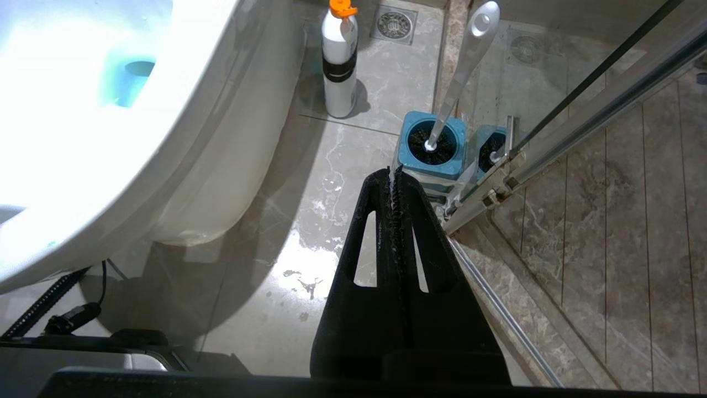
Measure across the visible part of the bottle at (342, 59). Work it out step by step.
Actual span ≈ 5.9 cm
Edge pixels: (322, 59), (357, 59)
Span in the image = 357 - 322 = 35 px
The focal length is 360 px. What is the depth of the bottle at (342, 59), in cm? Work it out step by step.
Depth = focal length * actual span / span in the image = 360 * 5.9 / 35 = 60.7 cm
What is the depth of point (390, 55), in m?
0.818
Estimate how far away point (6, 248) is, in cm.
25.9
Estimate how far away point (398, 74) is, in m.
0.802
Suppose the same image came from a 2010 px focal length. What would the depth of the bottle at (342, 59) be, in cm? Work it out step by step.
Depth = focal length * actual span / span in the image = 2010 * 5.9 / 35 = 338.8 cm
